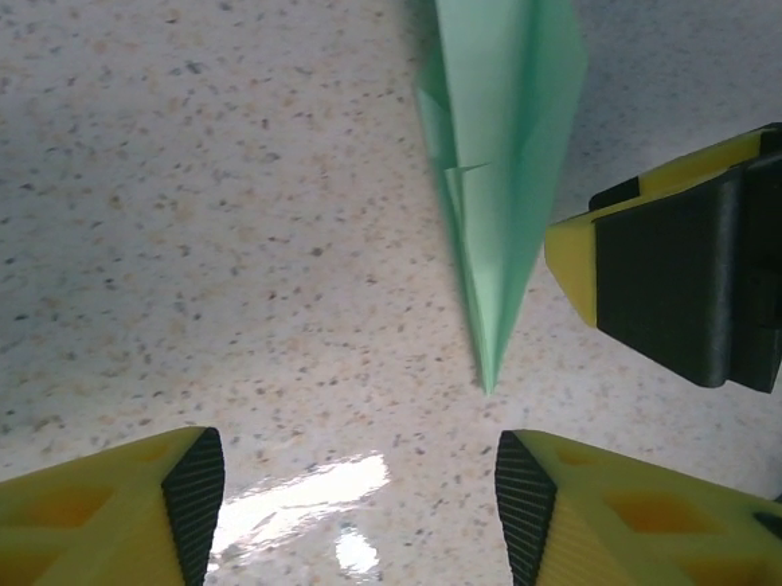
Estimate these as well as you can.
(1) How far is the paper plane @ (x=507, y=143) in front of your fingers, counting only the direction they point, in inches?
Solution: 6.0 inches ahead.
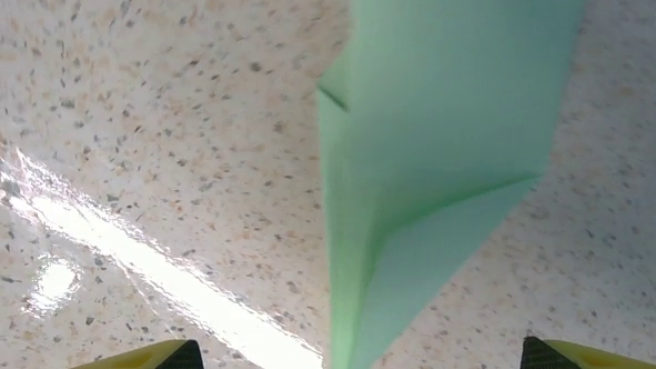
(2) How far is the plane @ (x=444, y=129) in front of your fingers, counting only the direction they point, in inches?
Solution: 4.0 inches ahead.
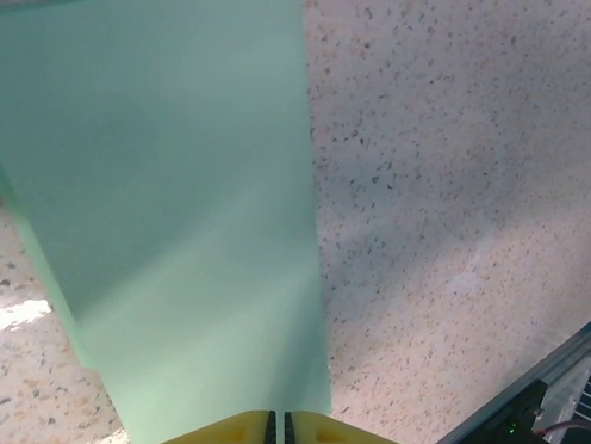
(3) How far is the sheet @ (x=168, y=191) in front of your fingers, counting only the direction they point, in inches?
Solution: 2.6 inches ahead.
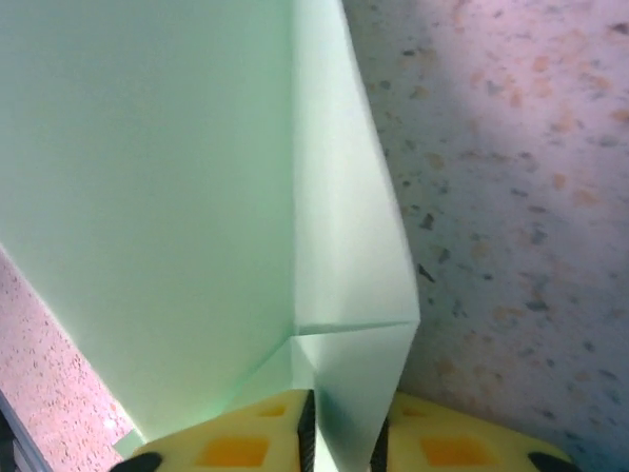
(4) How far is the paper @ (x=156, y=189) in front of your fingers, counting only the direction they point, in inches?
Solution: 0.8 inches ahead.
